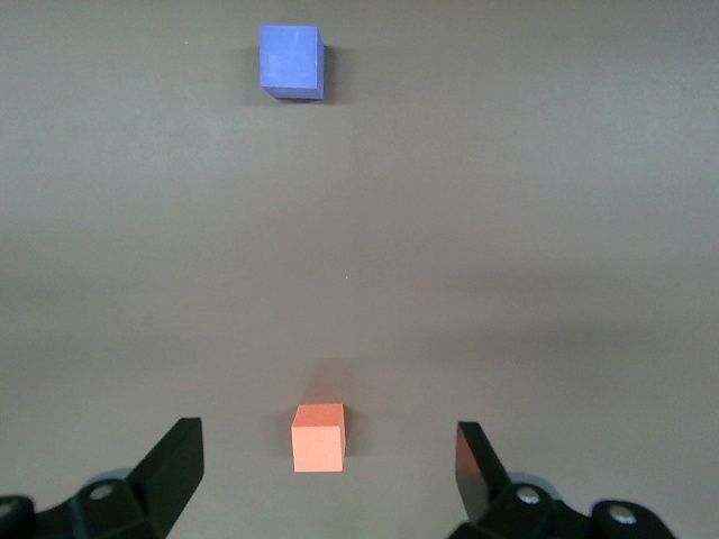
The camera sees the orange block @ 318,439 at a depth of 54.2 cm.
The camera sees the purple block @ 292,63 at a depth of 44.8 cm.
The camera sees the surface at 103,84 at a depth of 51.2 cm.
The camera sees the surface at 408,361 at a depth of 57.9 cm.
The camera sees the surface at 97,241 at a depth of 55.1 cm.
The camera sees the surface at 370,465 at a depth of 61.2 cm.
